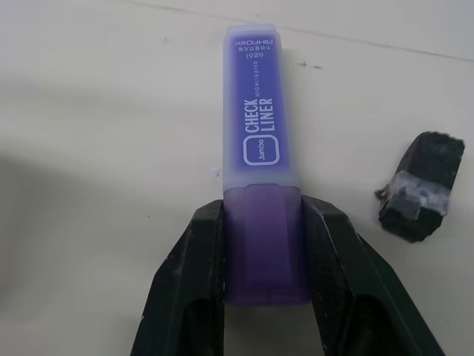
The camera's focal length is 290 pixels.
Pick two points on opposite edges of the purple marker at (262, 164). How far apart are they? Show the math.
Physical size: about 2.3 cm
Edges: (224, 168), (292, 162)
Size in the image = sqrt((292 - 224)^2 + (168 - 162)^2) = 68 px
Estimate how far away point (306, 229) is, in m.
0.08
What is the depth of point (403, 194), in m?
0.10
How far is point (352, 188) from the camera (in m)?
0.11
